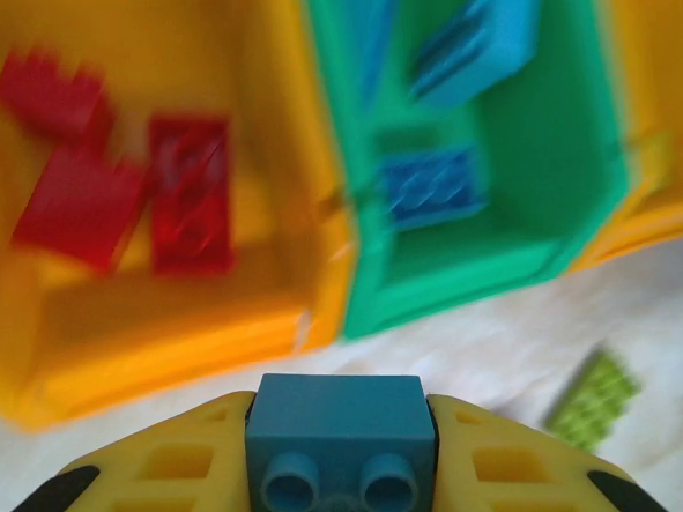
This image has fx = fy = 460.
Q1. How far is the blue lego at pixel (x=340, y=436) from me, looking through this camera in mm?
A1. 68 mm

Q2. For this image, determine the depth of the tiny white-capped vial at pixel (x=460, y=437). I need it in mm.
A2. I'd need a view that shows the tiny white-capped vial, and this one doesn't.

Q3. Is the green container at pixel (x=461, y=286) at less than 100 mm from the camera? Reply YES or NO.
A3. NO

